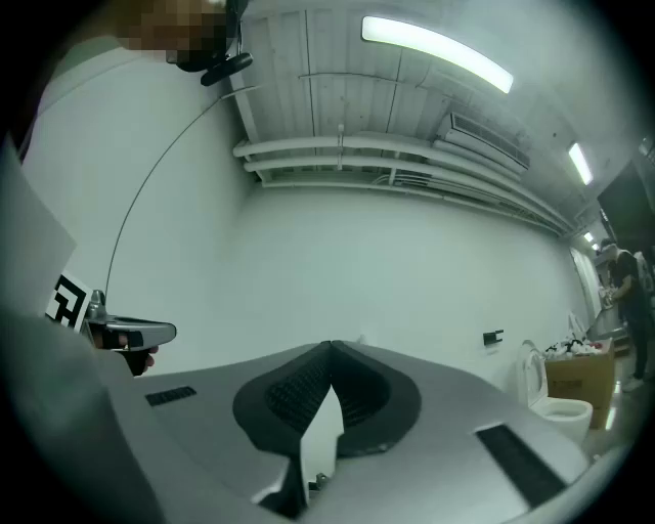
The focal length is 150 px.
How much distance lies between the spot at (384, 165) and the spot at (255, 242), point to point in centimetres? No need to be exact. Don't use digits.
one hundred forty-one centimetres
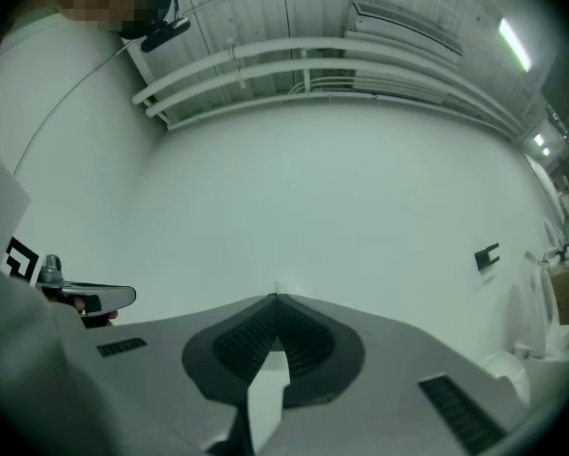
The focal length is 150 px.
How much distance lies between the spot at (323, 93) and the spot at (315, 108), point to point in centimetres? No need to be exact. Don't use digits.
eighteen centimetres
